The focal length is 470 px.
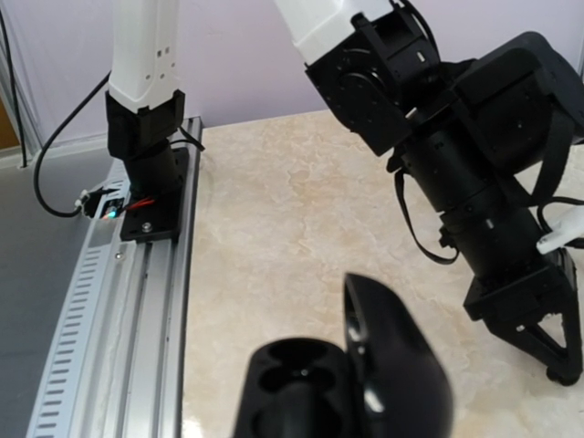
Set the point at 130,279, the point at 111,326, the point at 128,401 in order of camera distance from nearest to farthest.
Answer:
the point at 128,401
the point at 111,326
the point at 130,279

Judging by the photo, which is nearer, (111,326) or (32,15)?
(111,326)

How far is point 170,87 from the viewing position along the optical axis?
491 mm

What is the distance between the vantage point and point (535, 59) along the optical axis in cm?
22.7

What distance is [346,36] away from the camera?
0.270 metres

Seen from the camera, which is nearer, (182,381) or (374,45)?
(374,45)

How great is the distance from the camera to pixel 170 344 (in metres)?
0.396

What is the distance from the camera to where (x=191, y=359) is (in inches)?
15.07

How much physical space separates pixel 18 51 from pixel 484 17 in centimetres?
76.8

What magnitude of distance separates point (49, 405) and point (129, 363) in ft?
0.254

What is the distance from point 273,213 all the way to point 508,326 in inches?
11.84

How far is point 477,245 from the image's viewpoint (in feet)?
0.963

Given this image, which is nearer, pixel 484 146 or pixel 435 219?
pixel 484 146

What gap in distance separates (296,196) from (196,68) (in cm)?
31.4

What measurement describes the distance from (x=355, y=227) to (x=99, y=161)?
0.424 m

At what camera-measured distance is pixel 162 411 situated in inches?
13.53

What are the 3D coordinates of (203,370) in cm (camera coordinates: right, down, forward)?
(-7.0, 12.5, 37.3)

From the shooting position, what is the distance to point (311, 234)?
49.3cm

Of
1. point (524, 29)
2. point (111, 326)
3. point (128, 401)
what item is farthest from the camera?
point (524, 29)

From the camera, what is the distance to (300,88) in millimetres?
763

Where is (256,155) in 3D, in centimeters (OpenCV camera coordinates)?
(-4.3, -8.9, 64.3)

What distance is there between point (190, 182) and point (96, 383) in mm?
301

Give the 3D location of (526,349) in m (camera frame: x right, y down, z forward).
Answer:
(0.171, 0.093, 0.305)
